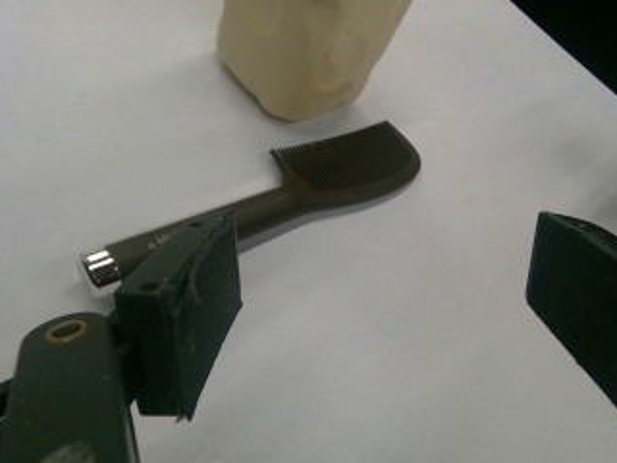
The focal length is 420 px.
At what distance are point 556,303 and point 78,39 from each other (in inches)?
10.90

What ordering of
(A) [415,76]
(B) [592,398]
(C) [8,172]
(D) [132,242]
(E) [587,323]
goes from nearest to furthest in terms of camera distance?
(E) [587,323] → (D) [132,242] → (C) [8,172] → (B) [592,398] → (A) [415,76]

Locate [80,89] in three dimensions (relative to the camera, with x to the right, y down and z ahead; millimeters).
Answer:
(-120, -75, 231)

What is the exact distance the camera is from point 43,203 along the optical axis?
0.627ft

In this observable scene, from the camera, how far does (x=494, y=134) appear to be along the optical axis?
0.34 metres

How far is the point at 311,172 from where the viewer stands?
0.24 meters

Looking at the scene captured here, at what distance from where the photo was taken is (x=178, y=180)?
0.22 meters

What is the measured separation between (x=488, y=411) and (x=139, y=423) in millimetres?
161

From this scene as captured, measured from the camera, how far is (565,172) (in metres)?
0.35

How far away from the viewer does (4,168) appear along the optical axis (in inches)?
7.65

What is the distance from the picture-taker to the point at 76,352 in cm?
6.4

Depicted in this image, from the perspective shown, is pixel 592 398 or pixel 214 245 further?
pixel 592 398

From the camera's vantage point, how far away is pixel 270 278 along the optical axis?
0.676ft

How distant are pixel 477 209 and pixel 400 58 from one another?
158 mm

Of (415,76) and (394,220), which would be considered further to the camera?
(415,76)

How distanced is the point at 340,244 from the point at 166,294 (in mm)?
166

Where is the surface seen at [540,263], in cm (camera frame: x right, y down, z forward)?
(5.4, 0.7, 9.3)

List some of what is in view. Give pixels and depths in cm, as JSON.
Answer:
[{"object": "comb", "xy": [317, 184], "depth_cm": 23.7}, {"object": "cup", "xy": [307, 49], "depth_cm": 21.6}]
